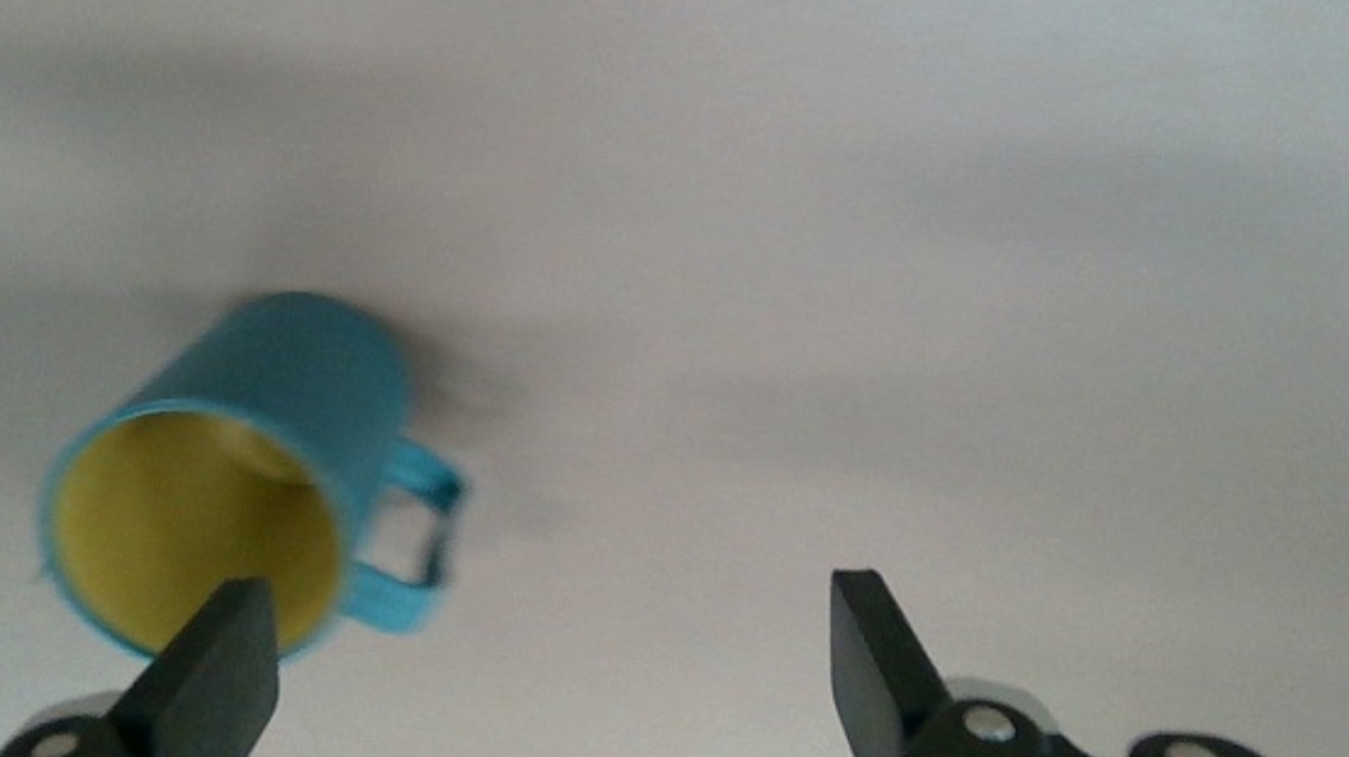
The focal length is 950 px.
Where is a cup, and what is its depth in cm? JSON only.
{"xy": [252, 461], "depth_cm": 32.4}
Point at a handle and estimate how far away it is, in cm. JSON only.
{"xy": [398, 607], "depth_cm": 30.8}
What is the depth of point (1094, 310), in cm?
33.6
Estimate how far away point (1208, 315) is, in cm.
33.6
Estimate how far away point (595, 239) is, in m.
0.327
